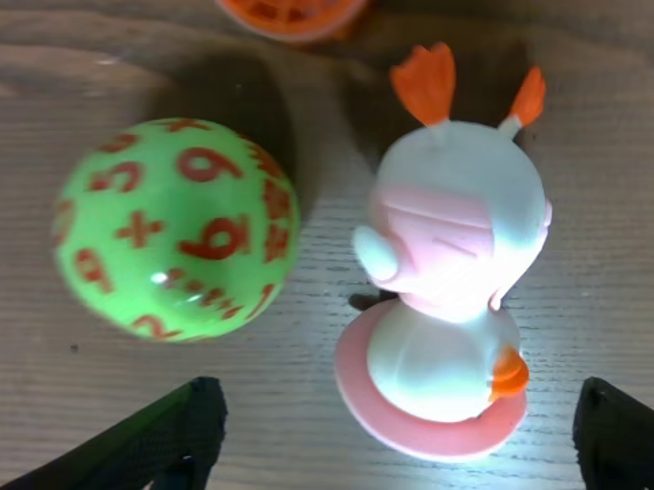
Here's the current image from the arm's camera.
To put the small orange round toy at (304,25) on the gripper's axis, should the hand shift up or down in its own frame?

Move the gripper up.

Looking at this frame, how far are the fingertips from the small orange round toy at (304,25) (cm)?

It's 10 cm.

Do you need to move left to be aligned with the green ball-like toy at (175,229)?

Yes

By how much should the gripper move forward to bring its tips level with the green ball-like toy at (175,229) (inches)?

Something like 1 in.

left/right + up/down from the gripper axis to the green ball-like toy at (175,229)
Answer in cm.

Go 5 cm to the left and 3 cm up.

